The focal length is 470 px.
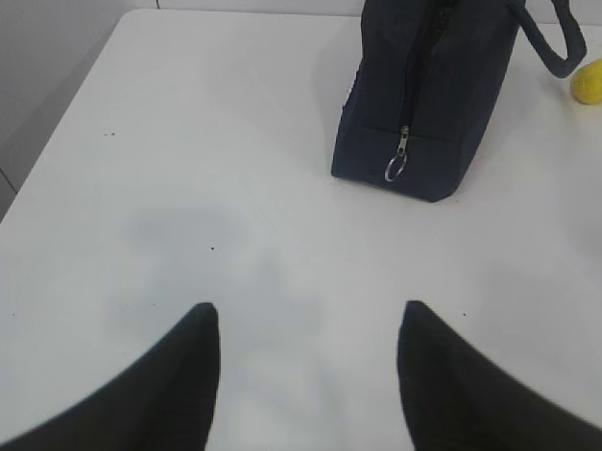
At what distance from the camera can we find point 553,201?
399mm

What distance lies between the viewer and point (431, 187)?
0.39 meters

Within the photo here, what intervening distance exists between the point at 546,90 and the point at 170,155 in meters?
0.38

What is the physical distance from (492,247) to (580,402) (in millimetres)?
120

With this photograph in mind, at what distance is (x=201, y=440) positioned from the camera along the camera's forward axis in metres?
0.11

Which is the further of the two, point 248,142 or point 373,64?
point 248,142

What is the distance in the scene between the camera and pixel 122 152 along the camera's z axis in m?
0.43

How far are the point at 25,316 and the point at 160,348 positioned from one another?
11.95 inches

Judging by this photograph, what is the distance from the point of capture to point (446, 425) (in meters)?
0.09

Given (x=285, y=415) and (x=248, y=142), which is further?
(x=248, y=142)

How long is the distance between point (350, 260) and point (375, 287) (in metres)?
0.03

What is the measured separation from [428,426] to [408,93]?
270 millimetres

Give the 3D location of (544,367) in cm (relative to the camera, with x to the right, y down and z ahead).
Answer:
(16.3, 9.5, 32.2)

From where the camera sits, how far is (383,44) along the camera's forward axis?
0.31 metres

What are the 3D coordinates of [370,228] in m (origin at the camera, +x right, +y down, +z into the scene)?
(0.056, 0.003, 0.384)

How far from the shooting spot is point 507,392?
0.08 metres

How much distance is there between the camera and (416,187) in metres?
0.39

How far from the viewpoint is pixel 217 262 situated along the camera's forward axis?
1.204ft

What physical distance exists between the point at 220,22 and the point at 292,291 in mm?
371

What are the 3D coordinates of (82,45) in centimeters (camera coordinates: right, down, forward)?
(-28.0, -23.1, 60.2)
